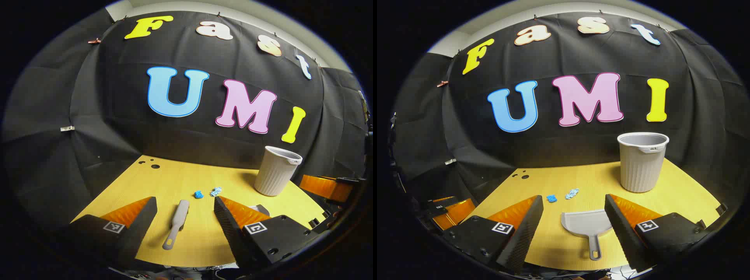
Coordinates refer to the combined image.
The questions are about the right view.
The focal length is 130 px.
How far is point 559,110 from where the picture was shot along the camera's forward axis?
0.72 metres

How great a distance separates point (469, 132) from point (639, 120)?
3.871 feet

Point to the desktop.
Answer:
(671, 194)

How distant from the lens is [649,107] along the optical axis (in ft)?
2.18

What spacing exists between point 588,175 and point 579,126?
13.09 inches

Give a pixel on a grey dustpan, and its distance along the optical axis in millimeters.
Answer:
(586, 225), 329 millimeters

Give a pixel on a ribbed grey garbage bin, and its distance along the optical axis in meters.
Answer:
(643,161), 0.394 meters

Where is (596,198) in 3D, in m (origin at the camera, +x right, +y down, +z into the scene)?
(0.142, 0.292, 0.479)

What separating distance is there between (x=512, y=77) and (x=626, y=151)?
30.85 inches

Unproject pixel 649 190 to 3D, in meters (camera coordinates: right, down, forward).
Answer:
(0.380, 0.255, 0.416)

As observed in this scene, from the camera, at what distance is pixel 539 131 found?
30.35 inches

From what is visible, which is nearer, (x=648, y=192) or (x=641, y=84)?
(x=648, y=192)

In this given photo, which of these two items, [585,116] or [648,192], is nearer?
[648,192]

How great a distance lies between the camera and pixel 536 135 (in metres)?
0.78

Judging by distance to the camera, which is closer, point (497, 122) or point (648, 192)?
point (648, 192)

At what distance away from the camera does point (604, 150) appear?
2.575ft

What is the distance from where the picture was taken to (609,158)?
800 mm

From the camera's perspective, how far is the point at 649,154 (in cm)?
37.6

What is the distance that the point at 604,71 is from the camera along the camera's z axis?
617 millimetres

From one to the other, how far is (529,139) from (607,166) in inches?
21.69
